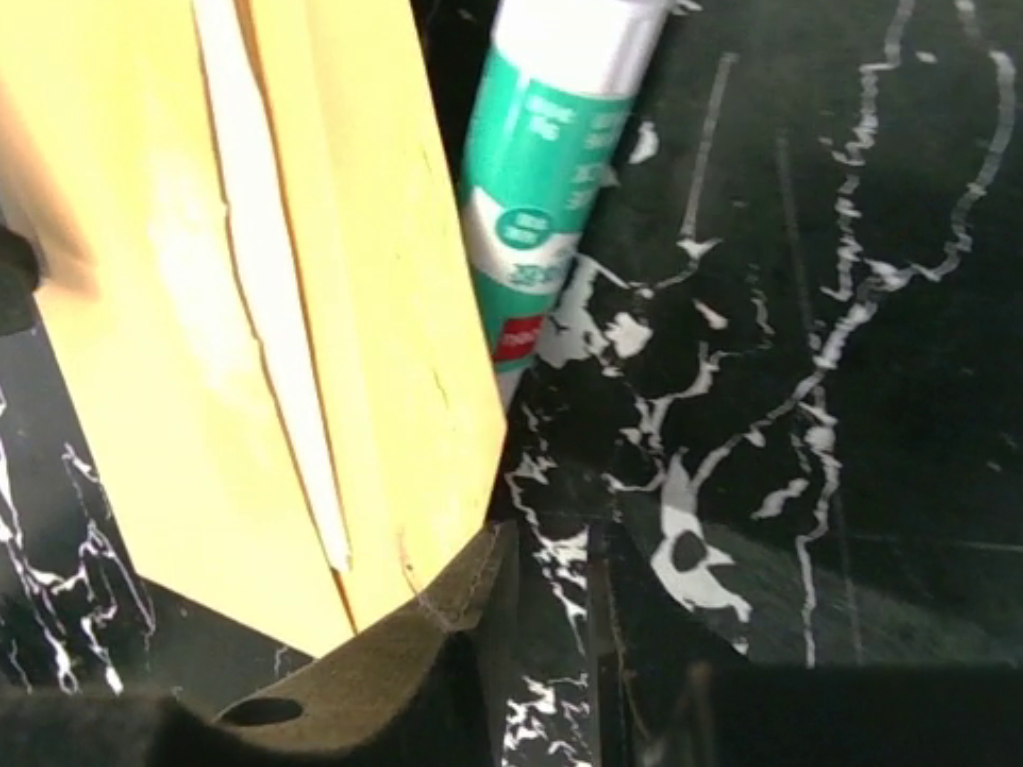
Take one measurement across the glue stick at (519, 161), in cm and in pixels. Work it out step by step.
Physical size ~ 1.9 cm
Endpoints: (467, 141), (598, 191)
Size in the image = sqrt((598 - 467)**2 + (191 - 141)**2) = 140 px
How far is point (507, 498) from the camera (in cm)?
18.1
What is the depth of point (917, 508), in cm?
13.7
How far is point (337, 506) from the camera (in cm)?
20.6
